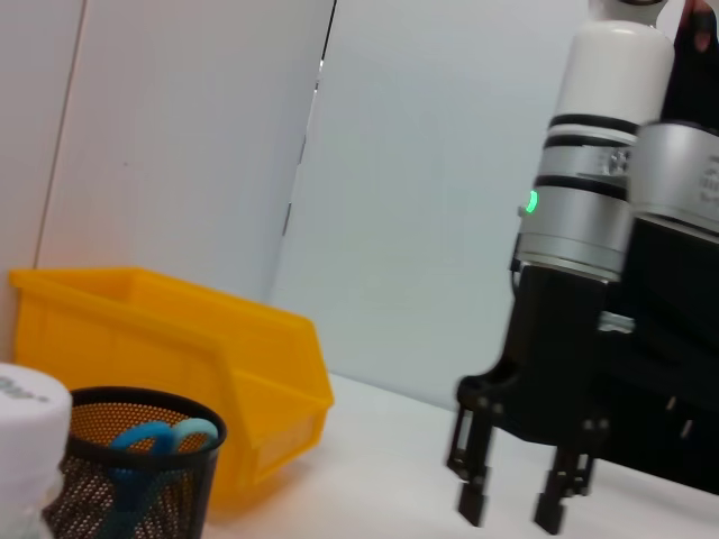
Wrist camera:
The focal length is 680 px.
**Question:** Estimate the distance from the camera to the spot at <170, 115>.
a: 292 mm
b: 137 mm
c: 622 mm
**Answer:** c

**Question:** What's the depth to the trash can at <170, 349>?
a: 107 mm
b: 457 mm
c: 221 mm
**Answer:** b

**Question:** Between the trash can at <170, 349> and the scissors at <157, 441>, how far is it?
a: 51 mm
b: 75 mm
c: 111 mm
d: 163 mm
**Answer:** d

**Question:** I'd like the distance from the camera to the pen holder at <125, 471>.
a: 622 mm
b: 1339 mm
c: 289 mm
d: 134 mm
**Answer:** c

